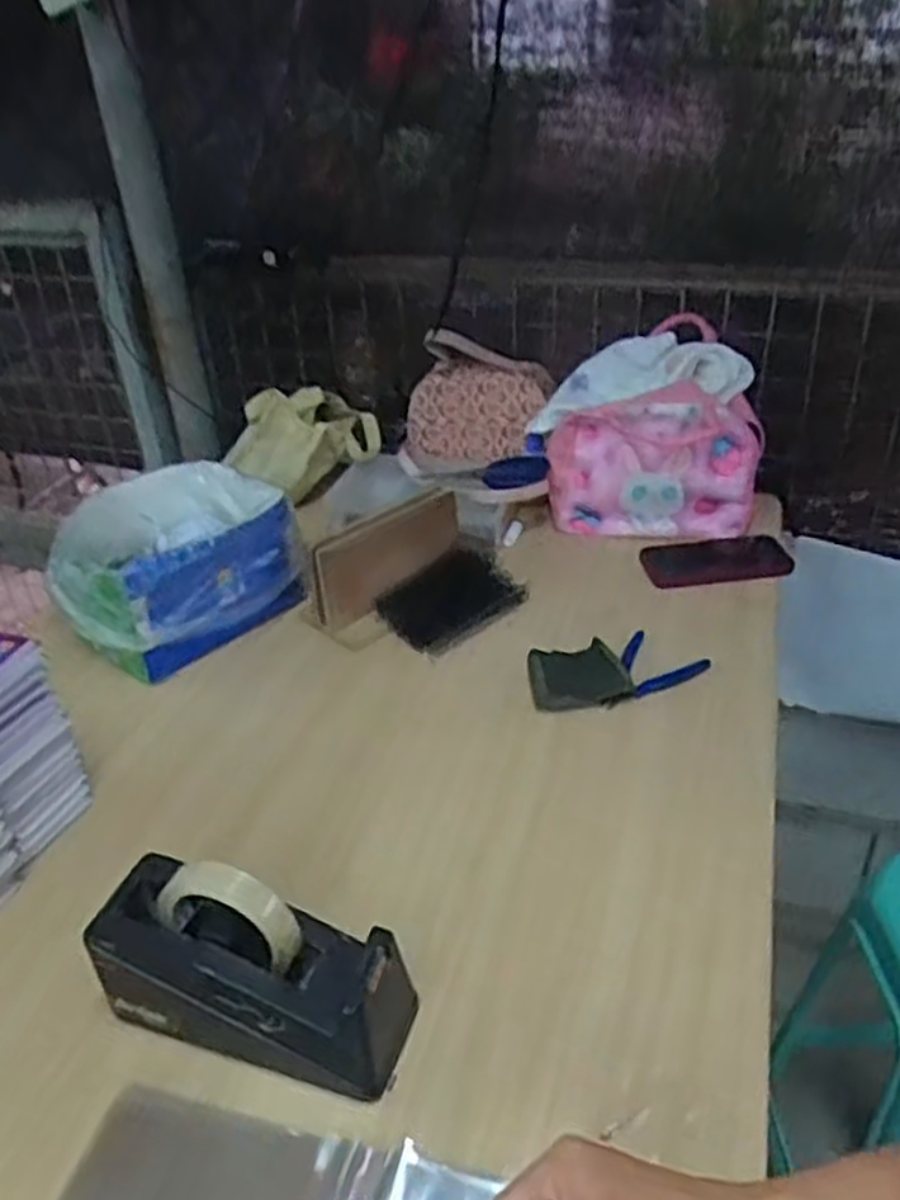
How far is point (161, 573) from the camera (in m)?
0.949
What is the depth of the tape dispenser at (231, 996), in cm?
59.2
